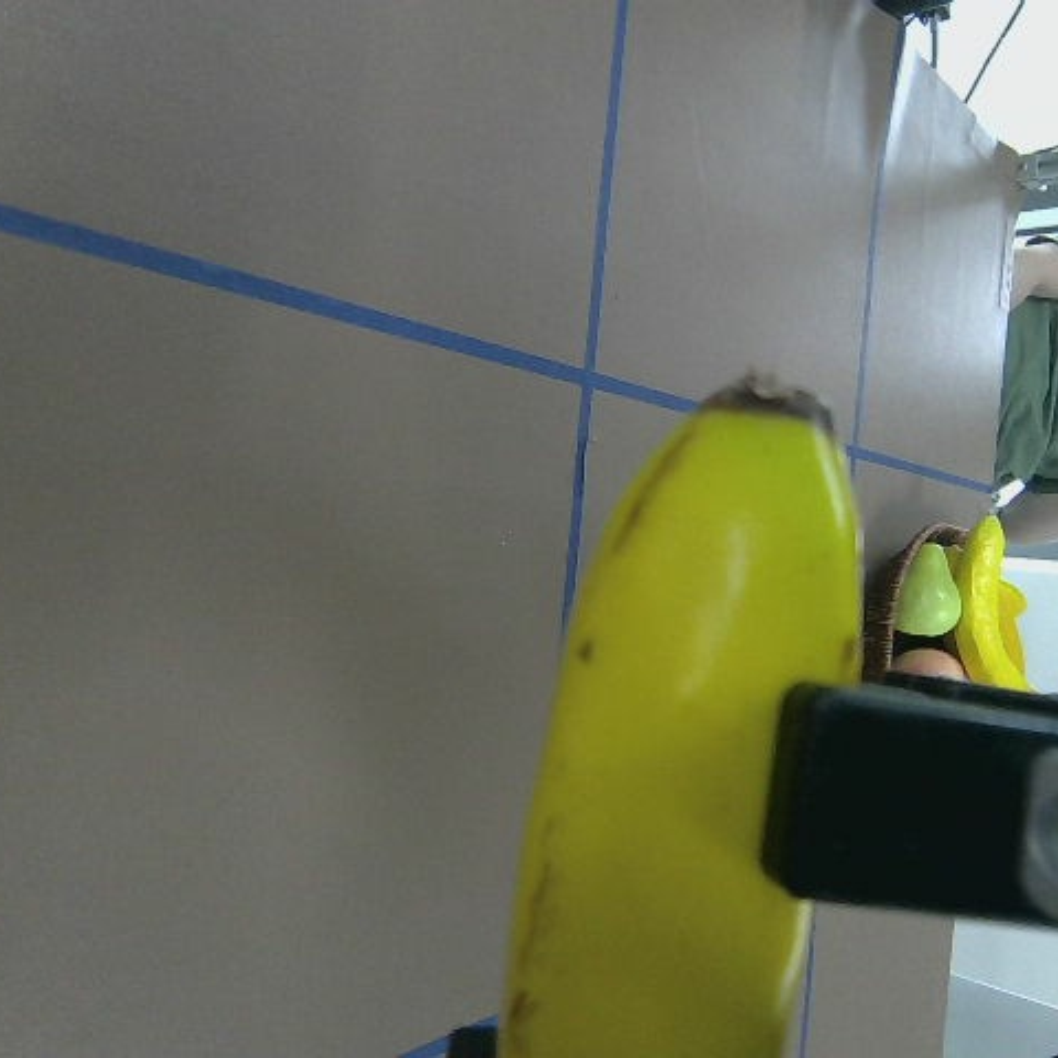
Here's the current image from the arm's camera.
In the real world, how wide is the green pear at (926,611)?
About 5.4 cm across.
